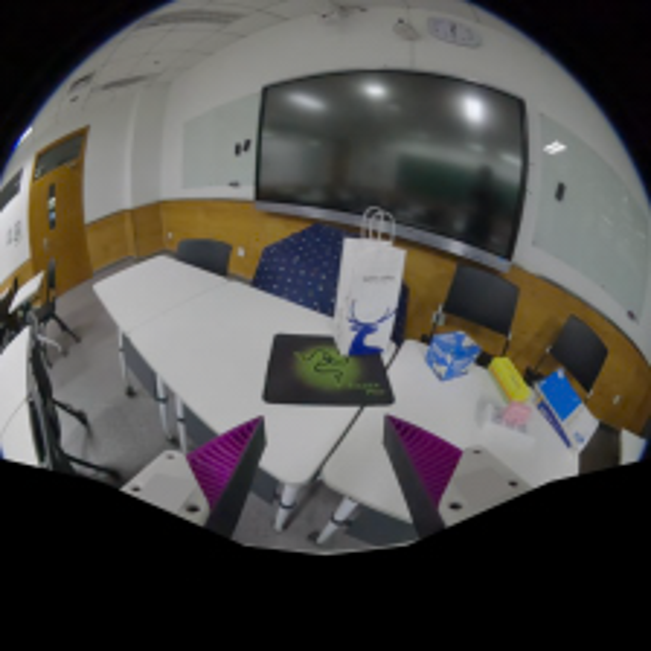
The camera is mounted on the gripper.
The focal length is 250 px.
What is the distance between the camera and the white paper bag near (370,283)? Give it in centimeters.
~56.5 centimeters
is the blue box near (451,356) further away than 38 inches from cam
No
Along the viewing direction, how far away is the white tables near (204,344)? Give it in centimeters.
~65.3 centimeters
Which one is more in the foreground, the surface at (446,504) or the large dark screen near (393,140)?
The surface at (446,504)
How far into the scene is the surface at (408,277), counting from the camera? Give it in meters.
~1.663 meters
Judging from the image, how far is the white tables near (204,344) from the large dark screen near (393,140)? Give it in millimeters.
~1449 millimeters
